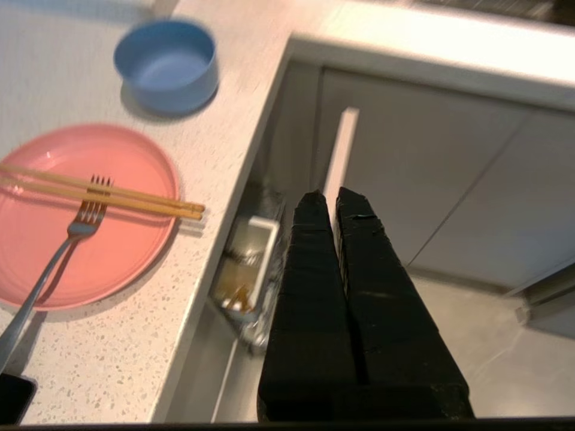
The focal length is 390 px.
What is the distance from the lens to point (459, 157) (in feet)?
2.201

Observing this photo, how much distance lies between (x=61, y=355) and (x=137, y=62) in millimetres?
340

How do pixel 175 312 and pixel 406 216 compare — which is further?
pixel 406 216

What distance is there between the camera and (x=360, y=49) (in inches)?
20.92

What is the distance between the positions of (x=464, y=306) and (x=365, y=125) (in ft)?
2.430

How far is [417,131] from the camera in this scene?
64.2cm

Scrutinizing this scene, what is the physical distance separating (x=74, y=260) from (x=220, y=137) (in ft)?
0.648

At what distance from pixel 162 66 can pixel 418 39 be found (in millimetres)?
344

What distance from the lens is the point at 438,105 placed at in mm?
586

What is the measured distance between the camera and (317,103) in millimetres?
639

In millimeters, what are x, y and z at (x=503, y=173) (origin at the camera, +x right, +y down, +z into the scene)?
(381, -73, 677)

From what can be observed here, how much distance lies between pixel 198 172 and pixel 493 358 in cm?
103.9

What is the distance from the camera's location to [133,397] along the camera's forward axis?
324mm

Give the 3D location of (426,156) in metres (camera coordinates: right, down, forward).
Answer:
(0.248, -0.105, 0.688)

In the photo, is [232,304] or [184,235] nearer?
[184,235]

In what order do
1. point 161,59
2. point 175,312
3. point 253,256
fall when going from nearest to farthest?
point 175,312 → point 161,59 → point 253,256

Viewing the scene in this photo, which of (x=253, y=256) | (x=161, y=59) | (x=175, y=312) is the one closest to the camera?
(x=175, y=312)

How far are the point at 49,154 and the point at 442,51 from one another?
1.650 ft

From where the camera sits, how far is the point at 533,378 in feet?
3.456

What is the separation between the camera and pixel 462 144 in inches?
25.24

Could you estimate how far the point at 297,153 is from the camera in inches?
30.07

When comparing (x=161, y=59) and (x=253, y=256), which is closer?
(x=161, y=59)

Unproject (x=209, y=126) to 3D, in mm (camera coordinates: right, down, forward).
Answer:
(-90, -103, 457)
